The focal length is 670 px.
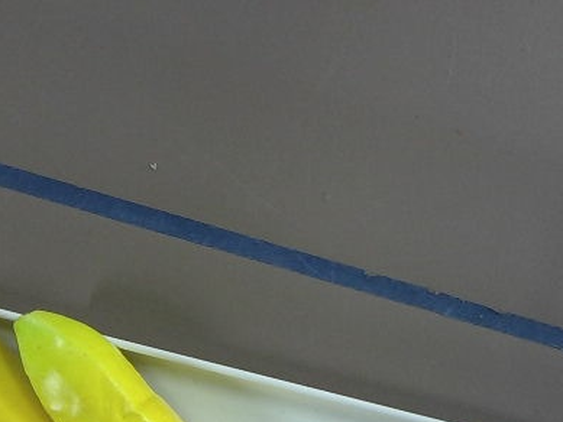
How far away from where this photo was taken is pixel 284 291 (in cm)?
30.8

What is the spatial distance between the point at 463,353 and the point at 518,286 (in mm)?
41

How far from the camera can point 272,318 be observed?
307 millimetres

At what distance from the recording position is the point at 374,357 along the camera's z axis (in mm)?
307

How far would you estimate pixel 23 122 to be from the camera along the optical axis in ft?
1.021

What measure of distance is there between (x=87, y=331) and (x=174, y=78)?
121 millimetres

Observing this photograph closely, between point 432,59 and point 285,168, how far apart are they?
88mm

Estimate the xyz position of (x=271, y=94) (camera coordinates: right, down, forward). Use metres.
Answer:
(-0.005, -0.054, 0.318)

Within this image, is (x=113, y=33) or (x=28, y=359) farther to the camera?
(x=113, y=33)

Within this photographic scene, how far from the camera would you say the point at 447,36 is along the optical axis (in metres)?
0.325

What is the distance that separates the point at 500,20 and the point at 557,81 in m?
0.041

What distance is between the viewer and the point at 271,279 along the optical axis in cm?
30.9

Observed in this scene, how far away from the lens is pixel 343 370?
12.02 inches

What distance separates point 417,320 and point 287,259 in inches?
2.64

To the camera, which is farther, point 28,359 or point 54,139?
point 54,139

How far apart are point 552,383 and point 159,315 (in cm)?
18.6

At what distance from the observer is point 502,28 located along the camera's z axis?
12.85 inches

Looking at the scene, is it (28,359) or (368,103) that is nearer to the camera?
(28,359)

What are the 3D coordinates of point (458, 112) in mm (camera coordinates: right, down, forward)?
(85, -48, 321)

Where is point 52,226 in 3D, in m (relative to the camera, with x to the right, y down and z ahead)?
(-0.102, 0.007, 0.307)

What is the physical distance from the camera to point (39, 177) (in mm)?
309
